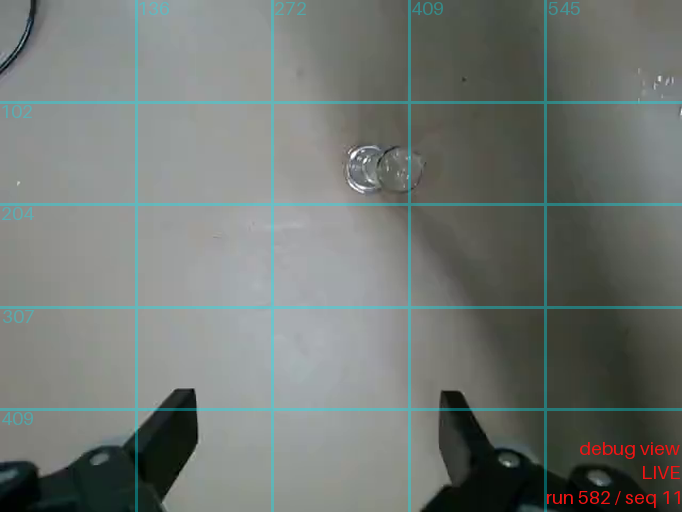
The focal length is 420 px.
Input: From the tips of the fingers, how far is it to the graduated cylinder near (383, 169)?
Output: Looks like 15.3 in.
